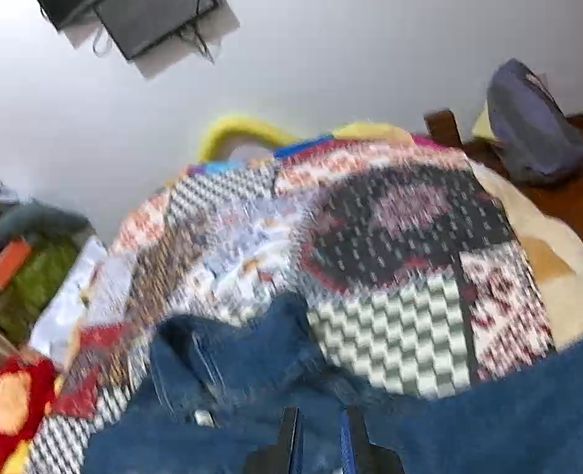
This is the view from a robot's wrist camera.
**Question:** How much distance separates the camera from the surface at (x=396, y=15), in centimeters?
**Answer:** 121.4cm.

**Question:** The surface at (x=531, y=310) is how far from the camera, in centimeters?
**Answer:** 27.0cm.

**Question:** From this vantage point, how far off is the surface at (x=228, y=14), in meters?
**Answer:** 1.244m.

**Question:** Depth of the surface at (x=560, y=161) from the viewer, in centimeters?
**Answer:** 108.4cm.

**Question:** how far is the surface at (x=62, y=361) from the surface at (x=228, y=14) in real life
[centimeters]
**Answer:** 125.1cm.

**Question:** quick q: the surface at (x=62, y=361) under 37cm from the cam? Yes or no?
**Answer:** No.

